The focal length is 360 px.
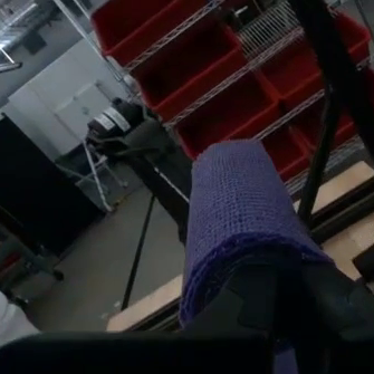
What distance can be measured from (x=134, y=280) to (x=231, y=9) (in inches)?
81.25

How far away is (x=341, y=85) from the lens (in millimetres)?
517

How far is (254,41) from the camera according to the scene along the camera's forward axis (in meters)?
1.820

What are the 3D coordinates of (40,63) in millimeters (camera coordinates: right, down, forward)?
(-1852, -1599, 5081)

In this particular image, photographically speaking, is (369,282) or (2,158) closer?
(369,282)

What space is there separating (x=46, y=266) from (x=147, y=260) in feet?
5.250

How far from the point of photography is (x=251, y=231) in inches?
3.66

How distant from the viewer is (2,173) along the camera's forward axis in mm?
4495

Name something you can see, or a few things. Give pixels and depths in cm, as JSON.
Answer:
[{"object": "fabric", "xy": [238, 219], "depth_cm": 10.0}]

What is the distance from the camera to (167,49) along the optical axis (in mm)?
1813

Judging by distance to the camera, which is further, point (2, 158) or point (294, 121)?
point (2, 158)

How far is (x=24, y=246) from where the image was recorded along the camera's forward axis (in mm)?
4018

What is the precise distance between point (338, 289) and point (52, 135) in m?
5.187

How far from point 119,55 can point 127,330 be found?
133.5 centimetres

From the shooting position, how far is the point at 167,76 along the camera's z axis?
1.927m

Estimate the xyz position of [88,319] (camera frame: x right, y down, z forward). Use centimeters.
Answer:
(-72.8, 100.8, 286.9)

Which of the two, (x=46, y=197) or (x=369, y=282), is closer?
(x=369, y=282)

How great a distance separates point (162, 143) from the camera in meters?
0.485
